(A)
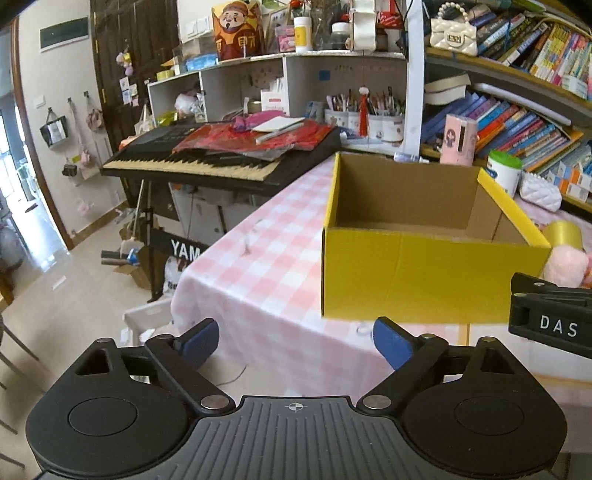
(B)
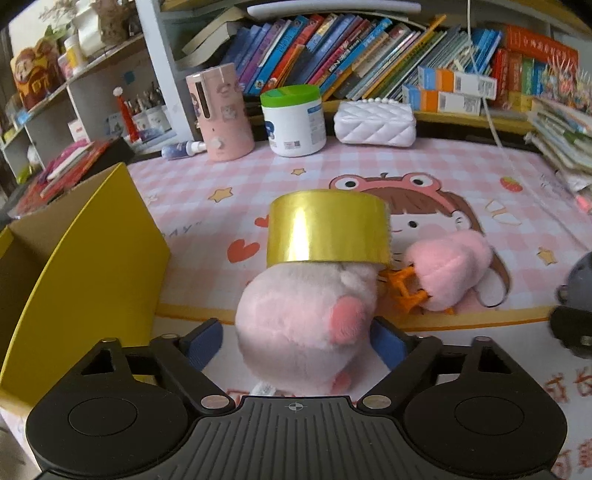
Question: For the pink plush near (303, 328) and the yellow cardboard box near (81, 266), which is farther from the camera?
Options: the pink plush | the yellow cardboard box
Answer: the yellow cardboard box

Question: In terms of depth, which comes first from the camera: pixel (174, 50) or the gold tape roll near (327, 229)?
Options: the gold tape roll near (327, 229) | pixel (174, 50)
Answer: the gold tape roll near (327, 229)

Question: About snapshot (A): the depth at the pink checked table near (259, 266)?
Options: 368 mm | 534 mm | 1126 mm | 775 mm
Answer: 368 mm

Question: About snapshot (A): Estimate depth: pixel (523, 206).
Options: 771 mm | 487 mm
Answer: 487 mm

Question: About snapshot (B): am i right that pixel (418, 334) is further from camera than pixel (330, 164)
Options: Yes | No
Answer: No

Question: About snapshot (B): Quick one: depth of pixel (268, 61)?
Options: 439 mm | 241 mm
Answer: 439 mm

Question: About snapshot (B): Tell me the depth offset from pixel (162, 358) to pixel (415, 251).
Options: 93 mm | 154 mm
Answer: 93 mm

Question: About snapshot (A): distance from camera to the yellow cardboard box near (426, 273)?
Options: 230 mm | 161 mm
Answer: 230 mm

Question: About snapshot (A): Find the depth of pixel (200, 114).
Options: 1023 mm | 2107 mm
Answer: 1023 mm

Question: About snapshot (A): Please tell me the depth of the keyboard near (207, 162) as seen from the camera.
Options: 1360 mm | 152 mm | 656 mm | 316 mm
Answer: 656 mm

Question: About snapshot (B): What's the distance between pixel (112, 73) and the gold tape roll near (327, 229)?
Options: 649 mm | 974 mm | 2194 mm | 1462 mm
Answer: 974 mm

